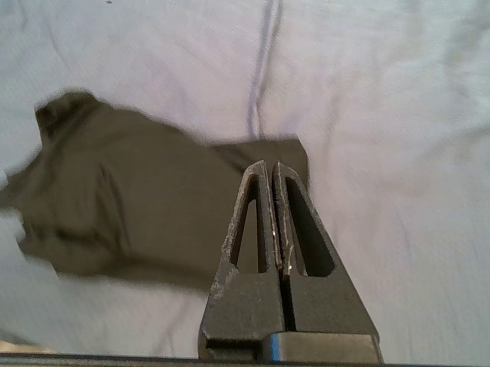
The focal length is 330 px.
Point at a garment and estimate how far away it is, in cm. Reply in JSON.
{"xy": [122, 194], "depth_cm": 36.5}
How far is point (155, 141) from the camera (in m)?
0.409
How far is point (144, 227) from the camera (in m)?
0.352
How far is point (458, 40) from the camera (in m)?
0.503
